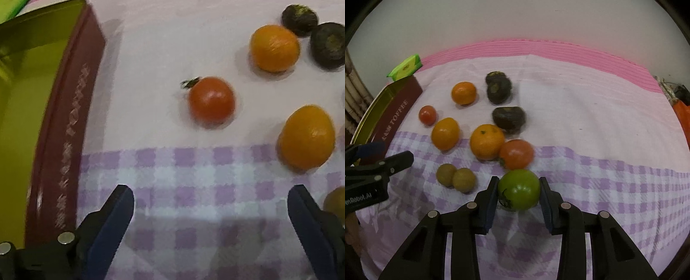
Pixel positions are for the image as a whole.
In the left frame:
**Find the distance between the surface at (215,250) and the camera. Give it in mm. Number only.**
132

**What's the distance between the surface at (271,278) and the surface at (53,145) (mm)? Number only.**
152

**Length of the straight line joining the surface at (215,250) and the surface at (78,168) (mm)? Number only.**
107

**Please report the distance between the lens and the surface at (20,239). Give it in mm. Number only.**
151

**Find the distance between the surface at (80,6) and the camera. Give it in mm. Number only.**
185

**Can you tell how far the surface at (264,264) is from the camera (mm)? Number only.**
123

